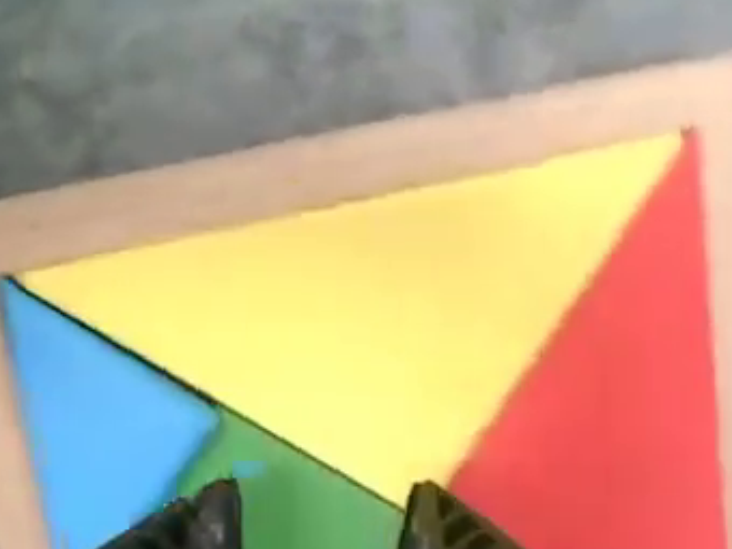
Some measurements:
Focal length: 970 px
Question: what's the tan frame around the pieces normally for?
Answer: It holds the flat pieces together in place.

Question: How far back from the lens is the yellow triangle at 367,326, in m?
Answer: ~0.139 metres.

Question: Is it more than 0.21 metres from the camera to point 41,61? True or false?
Answer: False.

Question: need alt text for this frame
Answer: Close-up of yellow, red, blue and green flat pieces fitted in a tan frame, with dark gripper tips at the bottom edge.

Question: depth from camera for point 250,138
Answer in m.
Answer: ~0.140 metres.

Question: 0.3 metres — is the red triangle at 625,425 closer than that to the camera? True or false?
Answer: True.

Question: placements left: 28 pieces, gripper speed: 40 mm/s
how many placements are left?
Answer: There are 28 pieces left to place.

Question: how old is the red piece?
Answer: Can't tell from the photo.

